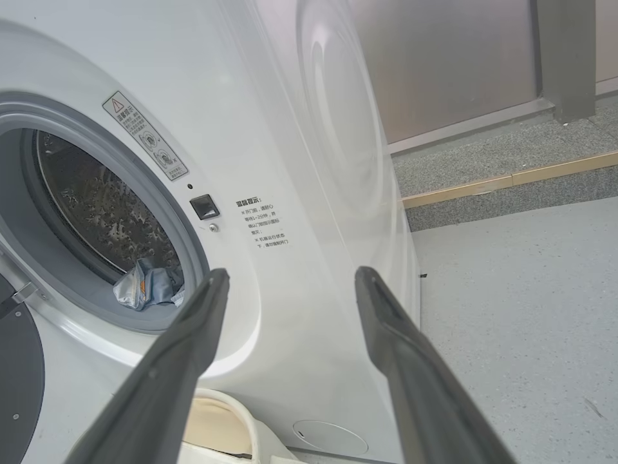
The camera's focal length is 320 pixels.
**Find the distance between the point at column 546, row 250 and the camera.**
727 millimetres

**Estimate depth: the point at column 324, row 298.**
289 millimetres

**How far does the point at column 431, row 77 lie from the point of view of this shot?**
1022 millimetres

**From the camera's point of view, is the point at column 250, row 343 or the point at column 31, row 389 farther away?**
the point at column 31, row 389

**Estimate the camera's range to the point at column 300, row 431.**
462 millimetres

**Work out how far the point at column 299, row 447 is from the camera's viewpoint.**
501 millimetres

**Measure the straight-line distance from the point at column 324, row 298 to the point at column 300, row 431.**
291 millimetres

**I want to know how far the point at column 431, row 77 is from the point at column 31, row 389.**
1238 millimetres

